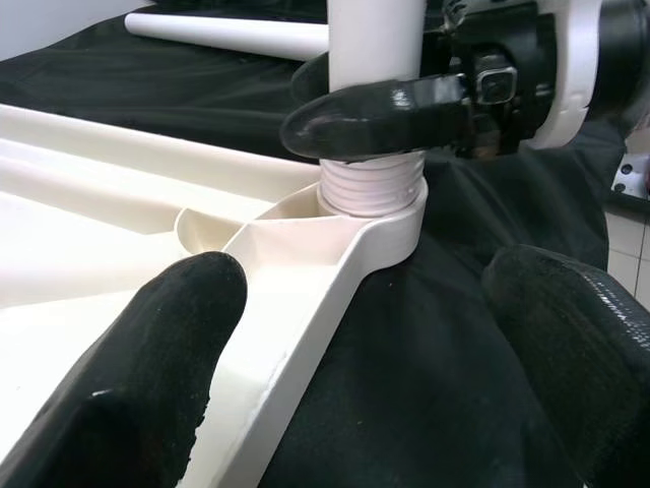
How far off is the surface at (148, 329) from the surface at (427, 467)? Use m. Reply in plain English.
roughly 0.140 meters
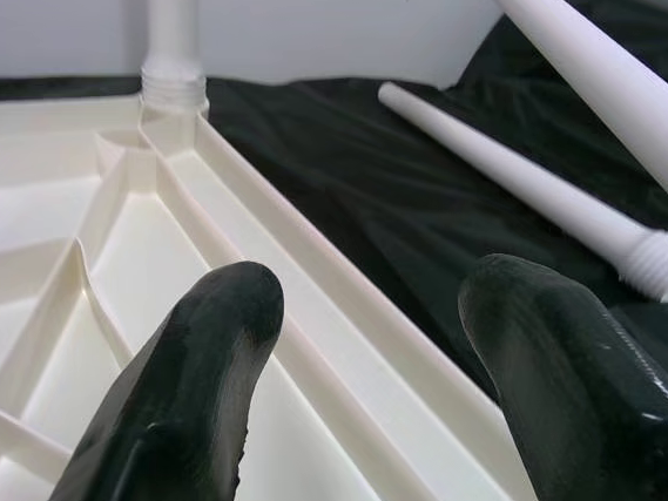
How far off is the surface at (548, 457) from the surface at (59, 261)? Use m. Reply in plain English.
roughly 0.237 meters
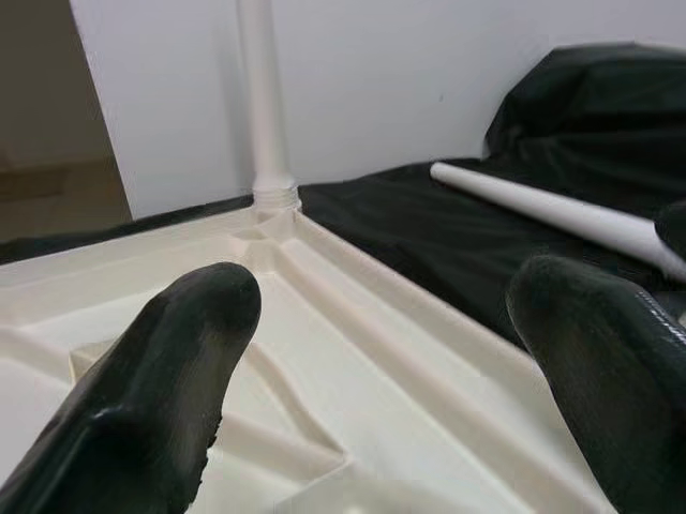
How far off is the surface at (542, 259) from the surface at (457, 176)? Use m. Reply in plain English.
roughly 0.646 meters
